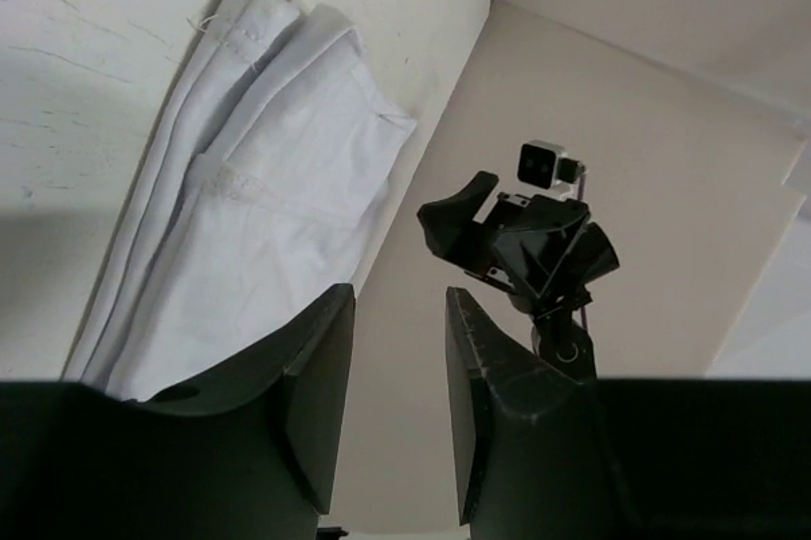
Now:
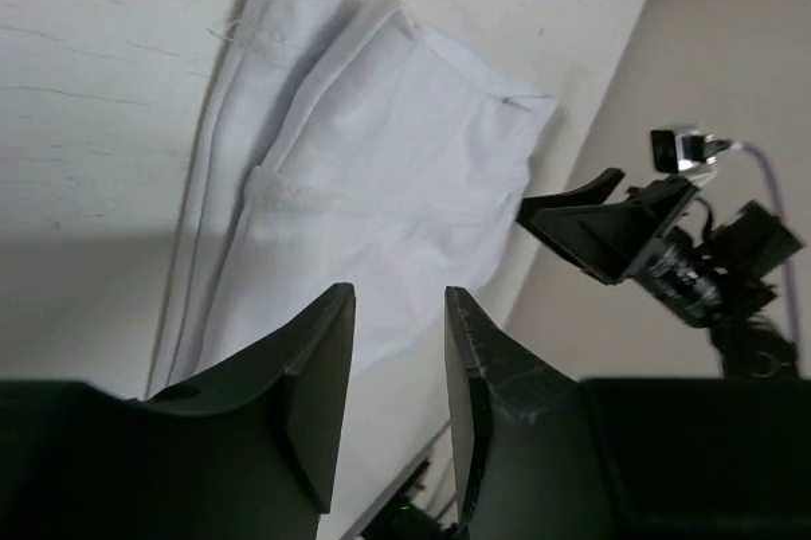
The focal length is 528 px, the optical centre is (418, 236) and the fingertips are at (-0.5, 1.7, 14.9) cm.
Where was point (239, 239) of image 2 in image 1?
[183, 223]
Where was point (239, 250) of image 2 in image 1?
[182, 234]
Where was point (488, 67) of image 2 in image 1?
[375, 86]
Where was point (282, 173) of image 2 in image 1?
[232, 162]
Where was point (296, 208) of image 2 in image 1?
[241, 197]
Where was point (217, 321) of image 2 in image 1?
[150, 304]
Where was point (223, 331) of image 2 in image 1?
[155, 315]
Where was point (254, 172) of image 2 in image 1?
[198, 159]
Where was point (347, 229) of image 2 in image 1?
[260, 223]
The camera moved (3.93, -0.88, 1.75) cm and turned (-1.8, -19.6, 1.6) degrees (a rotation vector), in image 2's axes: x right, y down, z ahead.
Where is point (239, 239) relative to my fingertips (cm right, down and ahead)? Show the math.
In image 1: (183, 223)
Lens distortion: small
With the camera's turn undone = (183, 223) rotated by (1.8, 19.6, -1.6) degrees = (377, 212)
Shift in x = 377 − 239 = 138 px
Pixels from centre = 377 − 418 = -41 px
Depth = (focal length × move right − pixels from centre × move ahead) / shift = (528 × 3.93 − (-41) × 1.75) / 138 = (2075.04 − (-71.75)) / 138 = 2146.79 / 138 = 15.6 cm
Right of the camera = (x − centre x) × depth / focal length = (239 − 418) × 15.6 / 528 = -5.3 cm
Down from the camera = (y − centre y) × depth / focal length = (239 − 236) × 15.6 / 528 = 0.1 cm
From the fingertips = (right, down, depth) − fingertips = (-5.3, 0.1, 15.6) − (-0.5, 1.7, 14.9) = (-4.8, -1.6, 0.7) cm
Between the fingers? no
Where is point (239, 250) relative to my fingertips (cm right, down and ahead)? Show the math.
In image 1: (182, 234)
Lens distortion: small
With the camera's turn undone = (182, 234) rotated by (1.8, 19.6, -1.6) degrees = (376, 222)
Shift in x = 376 − 239 = 137 px
Pixels from centre = 376 − 418 = -42 px
Depth = (focal length × move right − pixels from centre × move ahead) / shift = (528 × 3.93 − (-42) × 1.75) / 137 = (2075.04 − (-73.5)) / 137 = 2148.54 / 137 = 15.7 cm
Right of the camera = (x − centre x) × depth / focal length = (239 − 418) × 15.7 / 528 = -5.3 cm
Down from the camera = (y − centre y) × depth / focal length = (250 − 236) × 15.7 / 528 = 0.4 cm
From the fingertips = (right, down, depth) − fingertips = (-5.3, 0.4, 15.7) − (-0.5, 1.7, 14.9) = (-4.8, -1.3, 0.8) cm
Between the fingers? maybe
